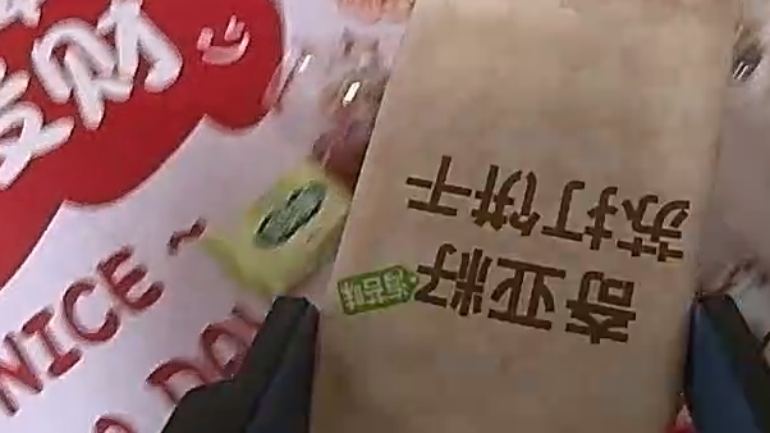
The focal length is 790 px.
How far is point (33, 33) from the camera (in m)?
0.39
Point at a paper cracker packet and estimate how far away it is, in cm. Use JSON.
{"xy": [536, 247], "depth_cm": 11.6}
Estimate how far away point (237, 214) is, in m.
0.34
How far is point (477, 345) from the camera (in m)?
0.11
